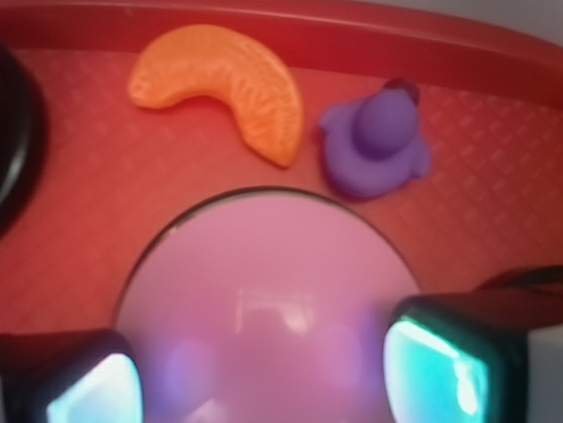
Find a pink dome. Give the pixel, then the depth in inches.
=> (273, 287), 3 inches
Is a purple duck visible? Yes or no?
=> Yes.
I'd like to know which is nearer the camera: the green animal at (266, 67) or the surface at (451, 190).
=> No green animal in this image.
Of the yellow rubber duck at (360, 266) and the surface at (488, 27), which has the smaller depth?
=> Can't see any yellow rubber duck.
